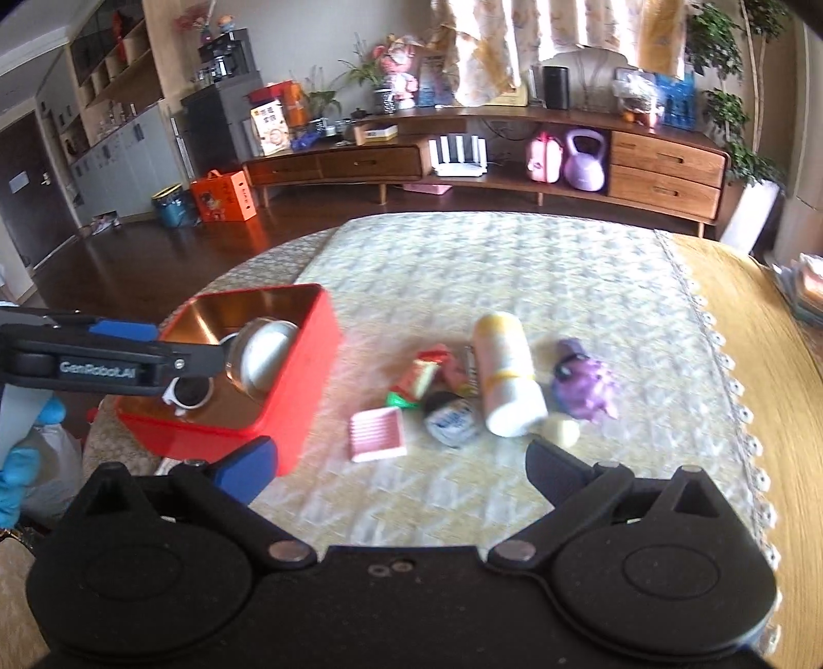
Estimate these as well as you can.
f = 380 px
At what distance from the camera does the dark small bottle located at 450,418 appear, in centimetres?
about 28.7 centimetres
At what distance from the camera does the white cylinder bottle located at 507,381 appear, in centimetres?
about 27.1 centimetres
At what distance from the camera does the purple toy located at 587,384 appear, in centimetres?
about 25.3 centimetres
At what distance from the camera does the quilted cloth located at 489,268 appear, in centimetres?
about 45.8 centimetres
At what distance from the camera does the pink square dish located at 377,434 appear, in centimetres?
about 30.2 centimetres
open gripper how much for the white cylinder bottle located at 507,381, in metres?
about 0.044 metres
